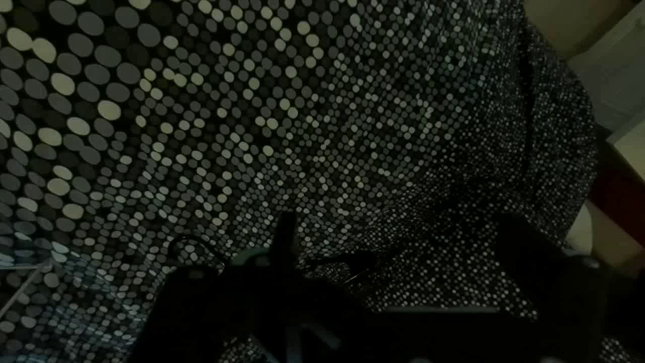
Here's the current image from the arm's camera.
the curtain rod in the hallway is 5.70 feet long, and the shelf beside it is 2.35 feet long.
Query: What distance is pixel <438, 35> from the camera at?
Result: Depth: 41.3 centimeters.
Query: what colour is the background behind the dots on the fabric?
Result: it's black.
Query: Depth check: which is nearer the camera, pixel <151, 226> or pixel <152, 48>?
Result: Pixel <152, 48>, it seems.
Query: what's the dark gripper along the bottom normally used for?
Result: grabbing and holding things
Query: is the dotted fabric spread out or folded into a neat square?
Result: spread out
Query: What distance is pixel <391, 282> from the camera at?
Result: Pixel <391, 282> sits about 51.6 centimeters away.
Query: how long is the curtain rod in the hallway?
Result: the curtain rod is 5.70 feet long.
